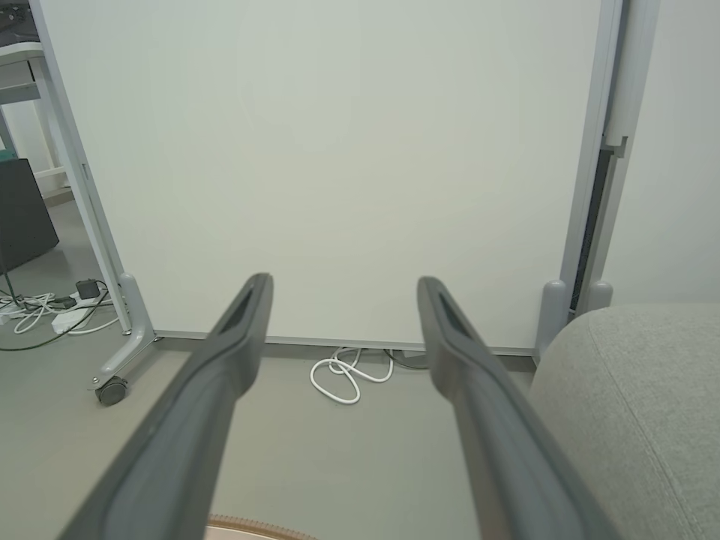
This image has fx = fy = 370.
Along the camera's viewing axis, the surface at (92,439) is 721 mm out.
Between the surface at (561,95) and the surface at (239,244), the one that comes first in depth is the surface at (561,95).
Depth comparison of the surface at (180,200) and the surface at (421,168): the farther is the surface at (180,200).
From the viewpoint of this photo, the surface at (583,232) is 667 mm away.
The distance between the lens and the surface at (537,64) is 561 mm.
